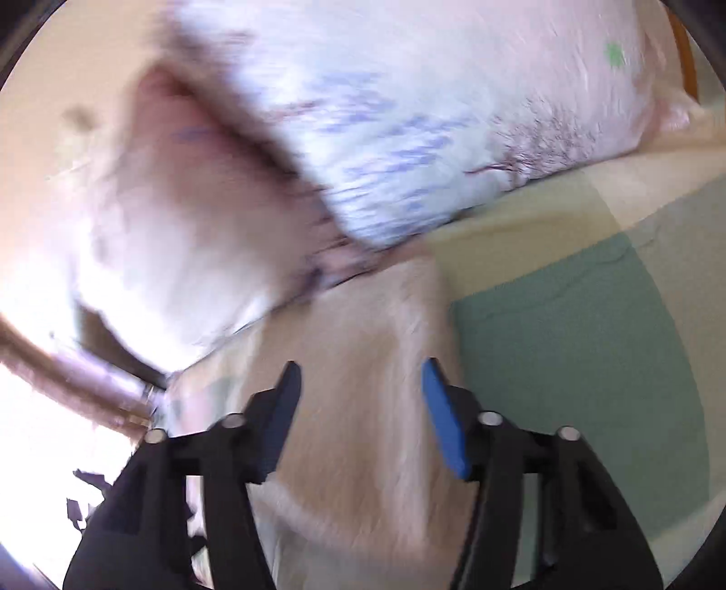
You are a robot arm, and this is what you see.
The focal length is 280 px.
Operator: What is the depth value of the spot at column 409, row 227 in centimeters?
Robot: around 23.0 centimeters
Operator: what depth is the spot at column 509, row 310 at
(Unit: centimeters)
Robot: around 18.0 centimeters
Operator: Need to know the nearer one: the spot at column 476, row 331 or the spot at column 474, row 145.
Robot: the spot at column 474, row 145
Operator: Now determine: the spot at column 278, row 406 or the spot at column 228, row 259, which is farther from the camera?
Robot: the spot at column 228, row 259
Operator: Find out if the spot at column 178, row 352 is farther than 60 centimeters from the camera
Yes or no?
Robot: no
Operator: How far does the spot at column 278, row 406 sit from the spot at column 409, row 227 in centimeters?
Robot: around 18.5 centimeters
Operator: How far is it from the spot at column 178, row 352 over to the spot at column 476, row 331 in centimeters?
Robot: around 36.3 centimeters
